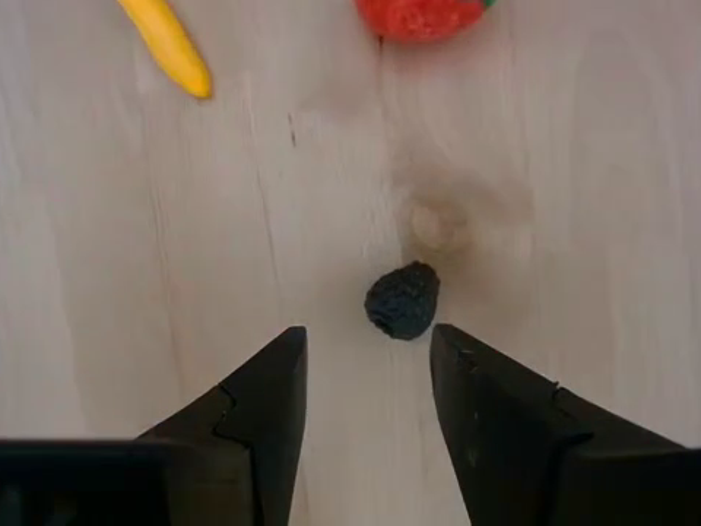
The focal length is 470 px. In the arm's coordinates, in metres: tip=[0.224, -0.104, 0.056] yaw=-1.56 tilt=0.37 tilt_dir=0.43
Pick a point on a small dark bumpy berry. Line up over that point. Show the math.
Small dark bumpy berry: at (403, 292)
Spot straight below the gripper: (368, 326)
Error right in the picture ≈ 0.011 m
Error up in the picture ≈ 0.011 m
Picture right, in the arm's axes = (cos(yaw), sin(yaw)) = (cos(-1.56), sin(-1.56)) = (0.011, -1.000)
Picture up, in the arm's axes = (-sin(yaw), cos(yaw)) = (1.000, 0.011)
Move = error right × picture right + error up × picture up = 0.011 × (0.011, -1.000) + 0.011 × (1.000, 0.011) = (0.011, -0.011) m
New position = tip + move = (0.224, -0.104) + (0.011, -0.011) = (0.235, -0.115) m
Length of the move = √(0.011² + (-0.011)²) = 0.016 m
Lined up to begin with (within 0.02 m)? 0.016 < 0.02, so yes
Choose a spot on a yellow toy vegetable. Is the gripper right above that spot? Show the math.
Yellow toy vegetable: at (196, 82)
Spot straight below the gripper: (368, 326)
Error right in the picture ≈ -0.061 m
Error up in the picture ≈ 0.086 m
Picture right, in the arm's axes = (cos(yaw), sin(yaw)) = (cos(-1.56), sin(-1.56)) = (0.011, -1.000)
Picture up, in the arm's axes = (-sin(yaw), cos(yaw)) = (1.000, 0.011)
Move = error right × picture right + error up × picture up = -0.061 × (0.011, -1.000) + 0.086 × (1.000, 0.011) = (0.085, 0.062) m
New position = tip + move = (0.224, -0.104) + (0.085, 0.062) = (0.309, -0.042) m
Length of the move = √(0.085² + 0.062²) = 0.105 m
Lined up (within 0.02 m)? 0.105 ≥ 0.02, so no
